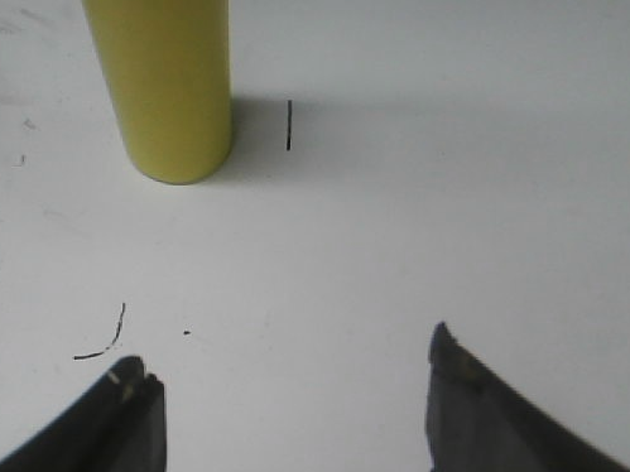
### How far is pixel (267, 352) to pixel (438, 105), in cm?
19.6 cm.

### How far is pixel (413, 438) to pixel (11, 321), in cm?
20.9 cm.

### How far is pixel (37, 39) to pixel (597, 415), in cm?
39.1 cm.

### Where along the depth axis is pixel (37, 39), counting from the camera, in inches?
15.4 in.

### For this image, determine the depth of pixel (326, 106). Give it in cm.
39.3 cm.

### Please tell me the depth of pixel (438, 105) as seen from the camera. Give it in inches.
15.9 in.

